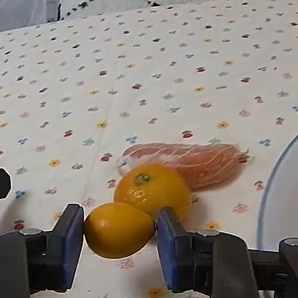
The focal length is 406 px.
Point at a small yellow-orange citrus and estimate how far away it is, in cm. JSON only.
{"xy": [120, 229], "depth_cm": 13.4}
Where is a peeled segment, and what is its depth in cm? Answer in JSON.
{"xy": [182, 164], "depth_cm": 22.0}
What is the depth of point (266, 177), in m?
0.225
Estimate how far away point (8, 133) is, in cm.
32.0
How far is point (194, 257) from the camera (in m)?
0.098
